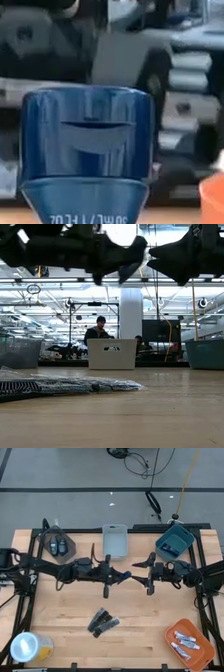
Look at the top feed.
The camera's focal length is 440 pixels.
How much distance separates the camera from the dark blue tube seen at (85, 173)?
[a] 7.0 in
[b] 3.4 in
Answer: [b] 3.4 in
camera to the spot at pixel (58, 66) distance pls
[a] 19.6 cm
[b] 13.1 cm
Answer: [a] 19.6 cm
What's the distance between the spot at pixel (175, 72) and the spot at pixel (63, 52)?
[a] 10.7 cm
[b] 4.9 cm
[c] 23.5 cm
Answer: [b] 4.9 cm
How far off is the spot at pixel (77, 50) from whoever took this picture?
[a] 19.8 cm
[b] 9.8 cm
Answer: [a] 19.8 cm
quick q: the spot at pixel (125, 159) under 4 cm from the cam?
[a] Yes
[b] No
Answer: [b] No
